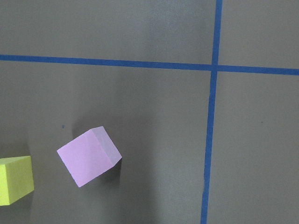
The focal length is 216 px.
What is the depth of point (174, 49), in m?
0.359
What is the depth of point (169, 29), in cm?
36.0
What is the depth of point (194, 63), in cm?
35.7
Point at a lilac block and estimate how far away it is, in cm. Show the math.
Location: (87, 156)
Edge pixels: (67, 169), (111, 141)
Apparent size = sqrt((111 - 67)^2 + (169 - 141)^2) = 52 px
True size ≈ 7.8 cm
Distance = focal length * true size / apparent size = 216 * 7.8 / 52 = 32.4 cm
